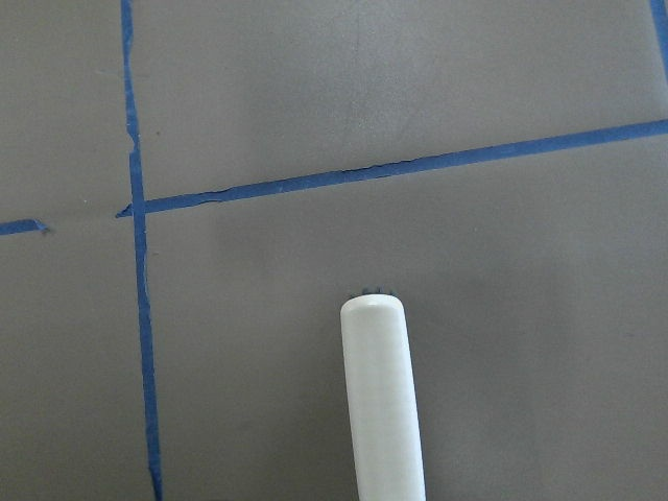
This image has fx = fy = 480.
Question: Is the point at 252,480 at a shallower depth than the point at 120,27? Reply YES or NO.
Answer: YES

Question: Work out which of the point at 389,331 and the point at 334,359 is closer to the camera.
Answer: The point at 389,331

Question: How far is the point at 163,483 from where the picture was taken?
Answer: 0.352 m

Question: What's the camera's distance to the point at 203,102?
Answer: 0.382 m

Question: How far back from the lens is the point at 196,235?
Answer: 0.371 m

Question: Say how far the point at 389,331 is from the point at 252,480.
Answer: 0.159 m

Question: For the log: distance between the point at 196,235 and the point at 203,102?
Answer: 0.106 m

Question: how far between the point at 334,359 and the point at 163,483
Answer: 0.155 m

